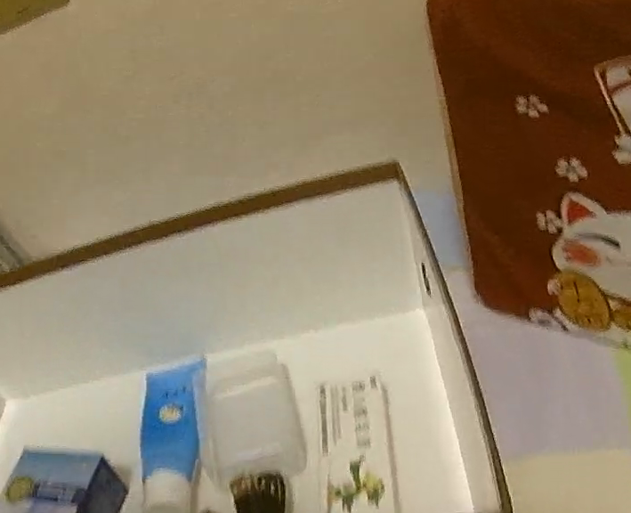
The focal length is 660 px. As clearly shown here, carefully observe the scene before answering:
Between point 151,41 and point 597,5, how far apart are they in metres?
0.364

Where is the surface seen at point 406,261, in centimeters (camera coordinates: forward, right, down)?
(43.5, 5.9, 0.2)

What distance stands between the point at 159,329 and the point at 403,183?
0.198 meters

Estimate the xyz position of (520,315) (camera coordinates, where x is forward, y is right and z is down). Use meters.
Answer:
(0.430, 0.137, 0.034)

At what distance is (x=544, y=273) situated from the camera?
0.398m

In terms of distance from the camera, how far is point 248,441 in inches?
15.49

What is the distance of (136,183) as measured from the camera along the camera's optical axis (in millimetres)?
606

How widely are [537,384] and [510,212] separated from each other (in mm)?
104

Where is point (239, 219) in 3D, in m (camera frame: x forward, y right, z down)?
(0.410, -0.046, -0.023)

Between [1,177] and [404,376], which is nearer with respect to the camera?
[404,376]

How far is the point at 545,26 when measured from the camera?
0.306 metres

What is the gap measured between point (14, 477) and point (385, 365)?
0.248 m

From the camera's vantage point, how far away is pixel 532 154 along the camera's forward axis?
1.176 feet

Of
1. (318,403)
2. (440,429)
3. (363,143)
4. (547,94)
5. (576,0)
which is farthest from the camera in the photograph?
(363,143)

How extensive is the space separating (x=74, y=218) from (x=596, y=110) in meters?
0.493

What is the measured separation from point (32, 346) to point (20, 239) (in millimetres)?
230

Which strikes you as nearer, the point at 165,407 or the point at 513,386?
the point at 513,386

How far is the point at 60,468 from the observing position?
36.3cm

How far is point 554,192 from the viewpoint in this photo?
36.4cm

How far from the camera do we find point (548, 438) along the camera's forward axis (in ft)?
1.160

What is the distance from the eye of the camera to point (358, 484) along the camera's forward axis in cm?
32.7

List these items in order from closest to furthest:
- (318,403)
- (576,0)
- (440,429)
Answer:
(576,0) < (440,429) < (318,403)

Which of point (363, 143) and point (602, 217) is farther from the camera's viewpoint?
point (363, 143)
